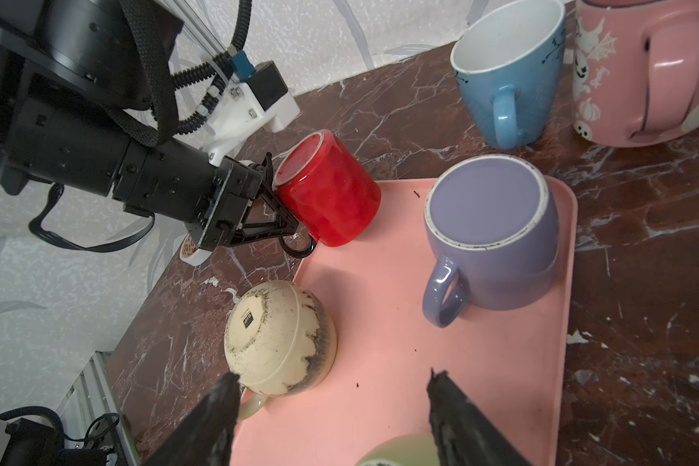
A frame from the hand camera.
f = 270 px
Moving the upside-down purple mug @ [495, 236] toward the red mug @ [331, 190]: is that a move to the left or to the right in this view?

Left

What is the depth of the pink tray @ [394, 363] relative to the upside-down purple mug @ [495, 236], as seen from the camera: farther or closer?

Farther

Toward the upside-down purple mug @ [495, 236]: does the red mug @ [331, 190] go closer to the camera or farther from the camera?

Closer

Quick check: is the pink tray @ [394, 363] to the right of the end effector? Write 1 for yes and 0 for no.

1

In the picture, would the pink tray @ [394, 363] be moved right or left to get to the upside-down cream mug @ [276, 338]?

Left

